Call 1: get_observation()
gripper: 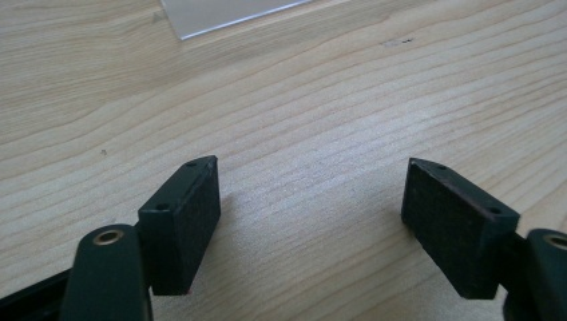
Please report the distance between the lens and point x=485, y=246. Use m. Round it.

approximately 0.08 m

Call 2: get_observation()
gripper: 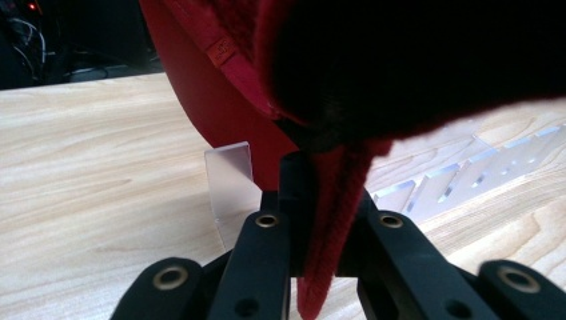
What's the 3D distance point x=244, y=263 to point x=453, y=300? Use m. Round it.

approximately 0.04 m

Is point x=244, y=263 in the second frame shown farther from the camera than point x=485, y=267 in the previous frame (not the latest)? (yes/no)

no

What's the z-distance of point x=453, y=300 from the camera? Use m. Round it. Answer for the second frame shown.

approximately 0.05 m

